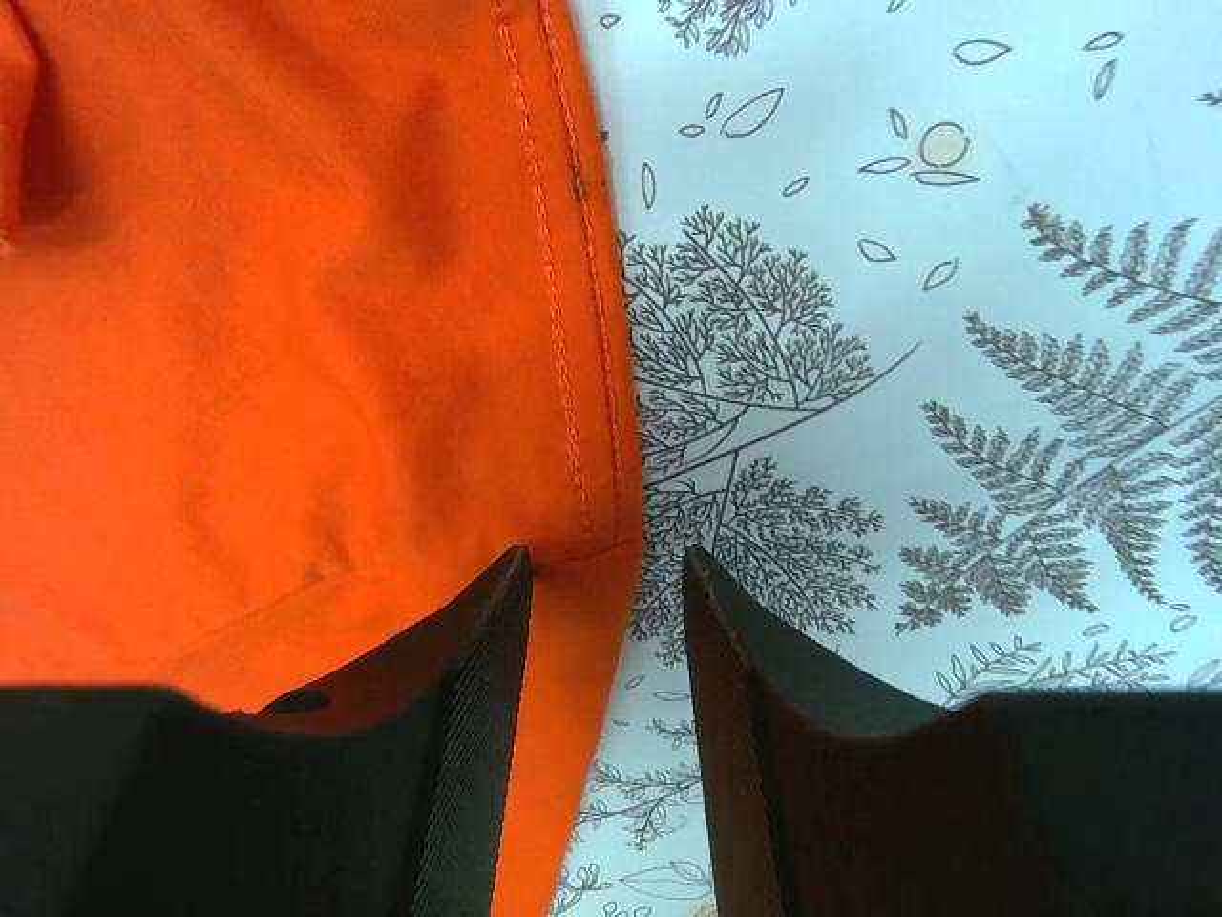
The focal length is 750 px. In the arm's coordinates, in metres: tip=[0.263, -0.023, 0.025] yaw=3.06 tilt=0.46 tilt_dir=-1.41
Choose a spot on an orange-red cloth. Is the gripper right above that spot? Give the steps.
Orange-red cloth: at (316, 335)
Going straight down, the gripper lands at: (612, 533)
Offset right in the picture ≈ -0.057 m
Offset up in the picture ≈ 0.044 m
Picture right, in the arm's axes = (cos(yaw), sin(yaw)) = (cos(3.06), sin(3.06)) = (-0.997, 0.082)
Picture up, in the arm's axes = (-sin(yaw), cos(yaw)) = (-0.082, -0.997)
Move = offset right × picture right + offset up × picture up = -0.057 × (-0.997, 0.082) + 0.044 × (-0.082, -0.997) = (0.053, -0.049) m
Target = tip + move = (0.263, -0.023) + (0.053, -0.049) = (0.316, -0.072) m
Distance to move = √(0.053² + (-0.049)²) = 0.072 m
Lined up (within 0.02 m)? 0.072 ≥ 0.02, so no
